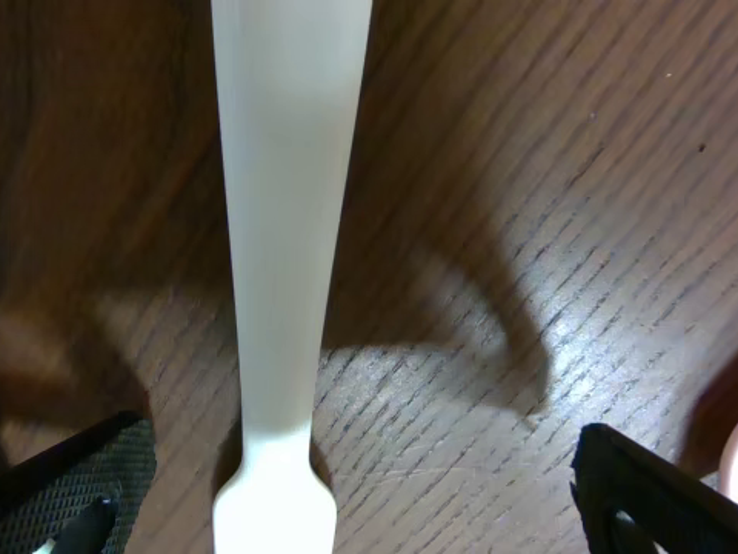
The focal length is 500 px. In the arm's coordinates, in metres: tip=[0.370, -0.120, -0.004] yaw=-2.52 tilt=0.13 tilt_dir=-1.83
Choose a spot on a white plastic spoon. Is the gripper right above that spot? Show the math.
White plastic spoon: pixel (291, 43)
Spot straight below the gripper: (354, 429)
Offset right in the image ≈ -0.009 m
Offset up in the image ≈ 0.072 m
Image right, in the arm's axes = (cos(yaw), sin(yaw)) = (cos(-2.52), sin(-2.52)) = (-0.813, -0.582)
Image up, in the arm's axes = (-sin(yaw), cos(yaw)) = (0.582, -0.813)
Move = offset right × image right + offset up × image up = -0.009 × (-0.813, -0.582) + 0.072 × (0.582, -0.813) = (0.049, -0.053) m
Target = tip + move = (0.370, -0.120) + (0.049, -0.053) = (0.419, -0.173) m
Distance to move = √(0.049² + (-0.053)²) = 0.072 m
Lined up (within 0.02 m)? 0.072 ≥ 0.02, so no
